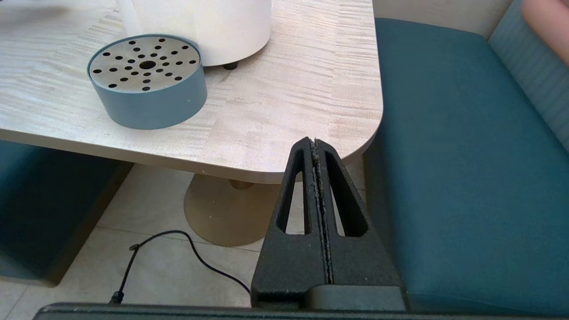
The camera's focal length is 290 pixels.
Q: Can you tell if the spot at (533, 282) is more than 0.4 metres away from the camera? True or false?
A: true
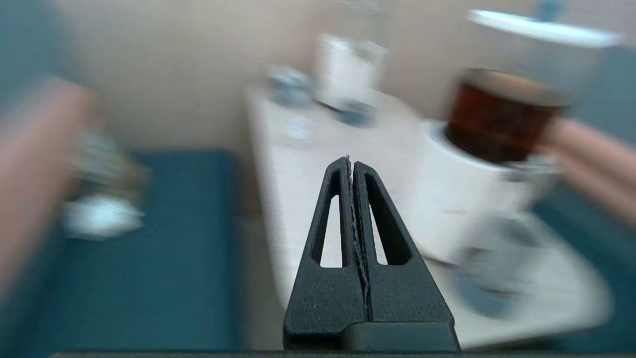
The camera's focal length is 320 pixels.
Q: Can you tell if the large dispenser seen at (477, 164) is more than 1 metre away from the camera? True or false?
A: false
